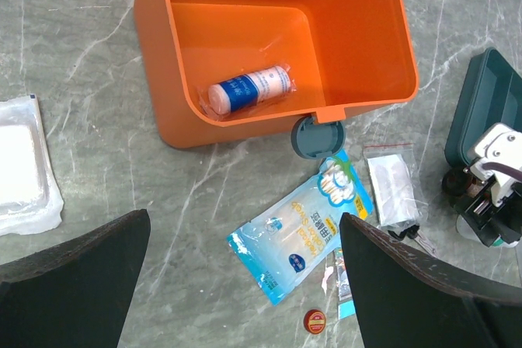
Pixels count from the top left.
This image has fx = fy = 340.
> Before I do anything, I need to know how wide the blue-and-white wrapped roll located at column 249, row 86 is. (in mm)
Around 31 millimeters across.
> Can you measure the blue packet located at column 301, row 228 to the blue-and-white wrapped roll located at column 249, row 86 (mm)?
About 160 millimeters.
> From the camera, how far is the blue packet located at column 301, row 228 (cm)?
It's 36.7 centimeters away.
